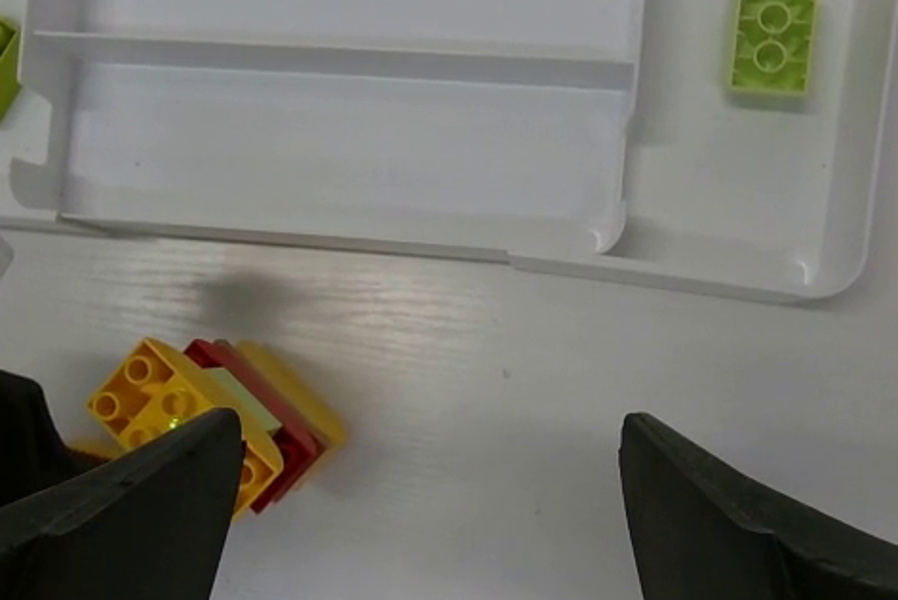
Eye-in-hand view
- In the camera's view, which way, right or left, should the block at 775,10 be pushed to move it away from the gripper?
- Right
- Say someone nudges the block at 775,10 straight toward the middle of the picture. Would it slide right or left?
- Left
